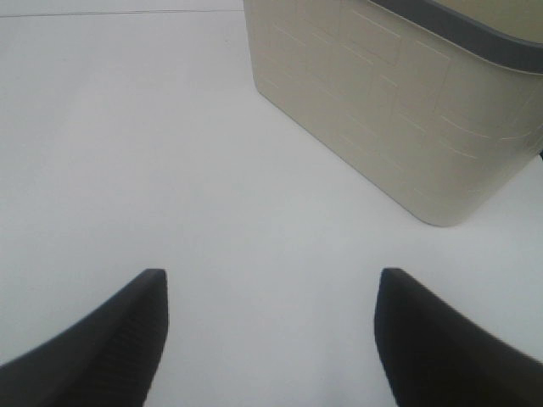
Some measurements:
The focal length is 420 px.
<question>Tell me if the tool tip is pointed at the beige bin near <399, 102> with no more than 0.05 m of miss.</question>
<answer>No</answer>
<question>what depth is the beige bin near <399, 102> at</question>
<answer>0.349 m</answer>
